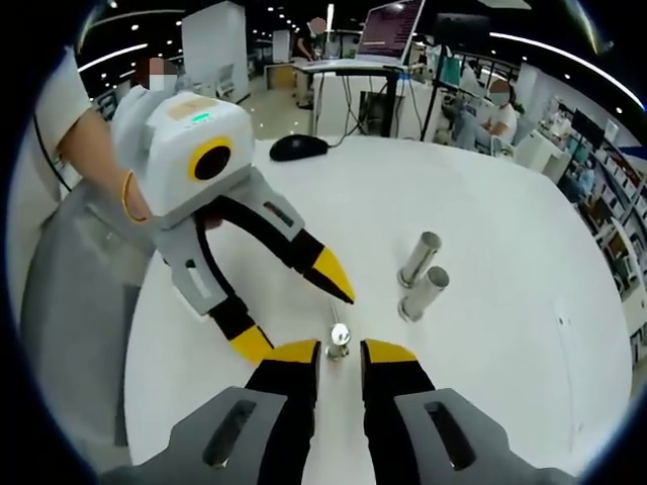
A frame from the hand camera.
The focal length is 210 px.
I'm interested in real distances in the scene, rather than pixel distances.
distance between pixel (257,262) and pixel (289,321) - 7.9 cm
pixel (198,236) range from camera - 11.6 cm
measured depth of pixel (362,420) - 13.1 cm
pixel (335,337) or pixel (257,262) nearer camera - pixel (335,337)
